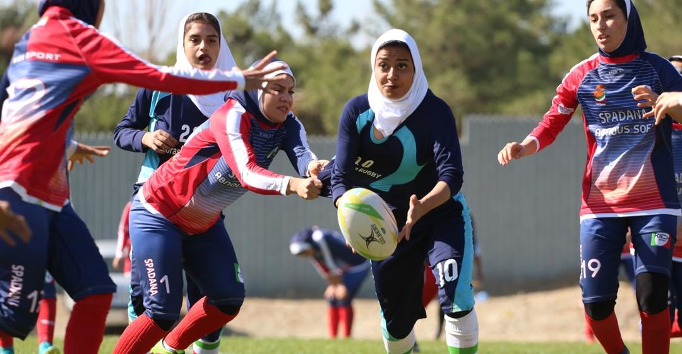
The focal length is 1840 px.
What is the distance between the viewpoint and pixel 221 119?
41.8 feet

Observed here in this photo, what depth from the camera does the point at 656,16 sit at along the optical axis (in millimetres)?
60719

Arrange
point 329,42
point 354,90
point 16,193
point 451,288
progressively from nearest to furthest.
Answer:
1. point 16,193
2. point 451,288
3. point 354,90
4. point 329,42

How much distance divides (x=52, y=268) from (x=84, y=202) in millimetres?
29381

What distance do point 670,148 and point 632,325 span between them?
2371cm

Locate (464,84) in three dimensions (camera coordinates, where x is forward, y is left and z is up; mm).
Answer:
(62906, -4212, 3156)

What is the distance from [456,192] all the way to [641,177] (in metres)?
1.56

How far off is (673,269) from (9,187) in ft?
25.6

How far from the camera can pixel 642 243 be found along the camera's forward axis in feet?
42.6

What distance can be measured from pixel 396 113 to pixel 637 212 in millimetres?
1999

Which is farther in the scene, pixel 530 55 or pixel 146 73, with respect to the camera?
pixel 530 55

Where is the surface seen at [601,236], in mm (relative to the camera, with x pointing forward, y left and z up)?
(13211, -1866, -423)

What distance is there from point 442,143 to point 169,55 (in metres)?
58.3

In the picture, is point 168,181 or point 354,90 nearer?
point 168,181

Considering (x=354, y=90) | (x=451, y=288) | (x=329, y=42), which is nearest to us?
(x=451, y=288)

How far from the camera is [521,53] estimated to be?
65687 millimetres

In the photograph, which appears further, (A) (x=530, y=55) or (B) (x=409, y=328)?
(A) (x=530, y=55)

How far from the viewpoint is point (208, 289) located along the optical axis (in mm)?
13039

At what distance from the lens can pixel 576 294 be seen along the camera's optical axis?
39.5 meters

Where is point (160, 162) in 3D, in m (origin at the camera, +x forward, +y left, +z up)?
(14.44, 1.41, 0.12)

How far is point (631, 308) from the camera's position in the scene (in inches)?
1476

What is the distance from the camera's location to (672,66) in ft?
43.8

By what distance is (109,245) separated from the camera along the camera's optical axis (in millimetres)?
36000
